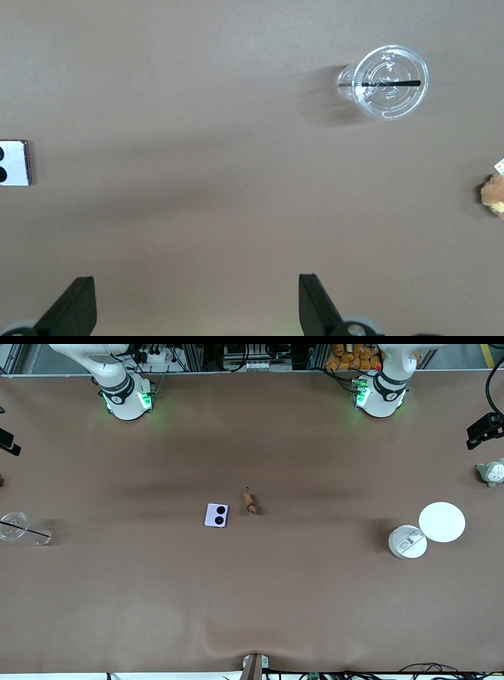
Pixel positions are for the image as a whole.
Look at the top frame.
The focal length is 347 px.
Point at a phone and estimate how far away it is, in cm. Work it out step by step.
Location: (8, 163)
Opposite edges: (7, 140), (7, 186)
Span in the image = 186 − 140 = 46 px
Real span ≈ 8.7 cm
Distance from the camera = focal length × real span / span in the image = 347 × 8.7 / 46 = 65.6 cm
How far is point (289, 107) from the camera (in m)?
0.596
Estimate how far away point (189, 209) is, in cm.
64.5
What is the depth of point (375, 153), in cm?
60.7
